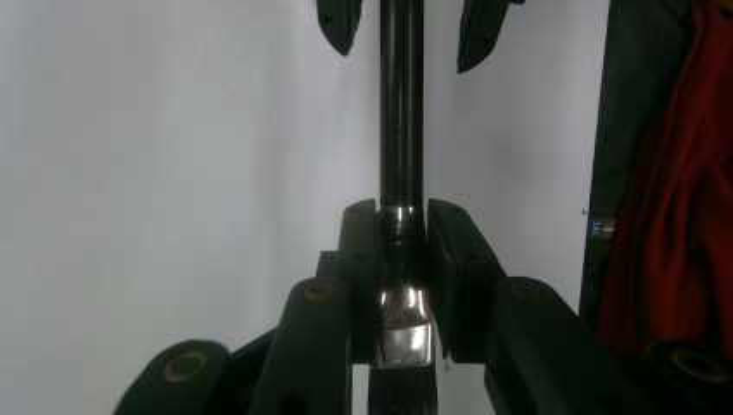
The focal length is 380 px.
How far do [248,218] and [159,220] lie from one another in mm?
38

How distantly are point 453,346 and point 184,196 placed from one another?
135mm

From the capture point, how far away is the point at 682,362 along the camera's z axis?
0.06 meters

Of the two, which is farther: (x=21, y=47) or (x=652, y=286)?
(x=652, y=286)

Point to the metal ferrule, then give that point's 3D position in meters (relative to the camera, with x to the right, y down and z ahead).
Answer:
(403,325), at (0.009, 0.028, 0.090)

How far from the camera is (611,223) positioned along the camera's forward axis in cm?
24.9

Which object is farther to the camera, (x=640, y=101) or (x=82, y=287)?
(x=640, y=101)

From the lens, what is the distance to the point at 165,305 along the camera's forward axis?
0.16 m

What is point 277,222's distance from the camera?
0.17 meters

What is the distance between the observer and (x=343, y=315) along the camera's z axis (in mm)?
64

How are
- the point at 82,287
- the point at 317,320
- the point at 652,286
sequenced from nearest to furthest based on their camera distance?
the point at 317,320 < the point at 82,287 < the point at 652,286

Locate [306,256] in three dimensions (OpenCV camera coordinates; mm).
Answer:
(-27, 22, 167)

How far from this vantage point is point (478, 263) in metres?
0.08

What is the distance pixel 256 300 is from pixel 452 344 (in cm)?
10.8

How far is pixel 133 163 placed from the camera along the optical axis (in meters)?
0.16

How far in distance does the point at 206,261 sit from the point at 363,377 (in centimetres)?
8.5

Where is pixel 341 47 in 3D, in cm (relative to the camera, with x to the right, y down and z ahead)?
(-0.8, -4.8, 11.3)

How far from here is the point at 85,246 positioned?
0.16m
